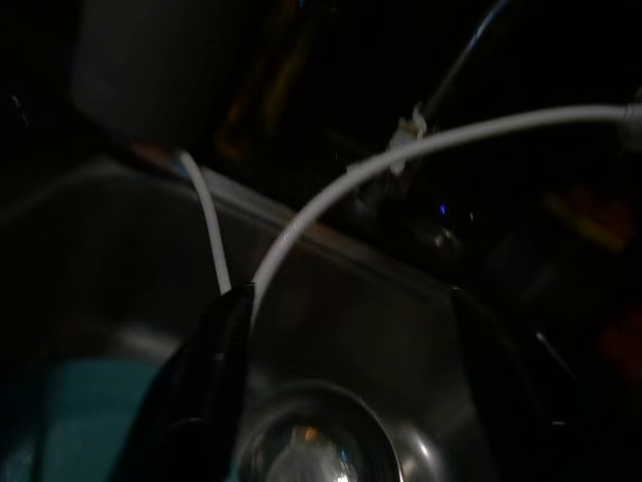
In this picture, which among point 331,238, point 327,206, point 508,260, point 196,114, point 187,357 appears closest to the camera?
point 187,357

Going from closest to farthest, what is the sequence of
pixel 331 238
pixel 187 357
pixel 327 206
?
pixel 187 357, pixel 327 206, pixel 331 238

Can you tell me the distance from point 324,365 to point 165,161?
0.887 feet

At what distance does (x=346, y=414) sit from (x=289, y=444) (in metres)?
0.060

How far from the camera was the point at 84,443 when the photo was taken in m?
0.289

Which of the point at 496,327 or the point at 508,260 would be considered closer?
the point at 496,327

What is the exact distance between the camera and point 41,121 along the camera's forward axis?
29.8cm

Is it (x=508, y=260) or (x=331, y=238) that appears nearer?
(x=331, y=238)

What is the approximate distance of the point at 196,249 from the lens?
386mm

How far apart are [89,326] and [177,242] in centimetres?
11.7

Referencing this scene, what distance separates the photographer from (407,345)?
1.455 feet

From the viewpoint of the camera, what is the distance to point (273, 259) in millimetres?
272

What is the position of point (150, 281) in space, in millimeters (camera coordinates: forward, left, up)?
(388, 163, -45)

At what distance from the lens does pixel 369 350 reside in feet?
1.462

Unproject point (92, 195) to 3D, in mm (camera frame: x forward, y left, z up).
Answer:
(328, 185, 32)

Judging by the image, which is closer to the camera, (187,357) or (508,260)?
(187,357)

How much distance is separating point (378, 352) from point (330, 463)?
123 mm

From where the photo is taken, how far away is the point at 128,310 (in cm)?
39.7

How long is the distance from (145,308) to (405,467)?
0.333m

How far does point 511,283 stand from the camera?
49.5 cm

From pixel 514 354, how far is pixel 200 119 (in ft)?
1.108

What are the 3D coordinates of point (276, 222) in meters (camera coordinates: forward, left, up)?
(0.394, 0.042, 0.012)

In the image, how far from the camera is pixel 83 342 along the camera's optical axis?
1.232ft
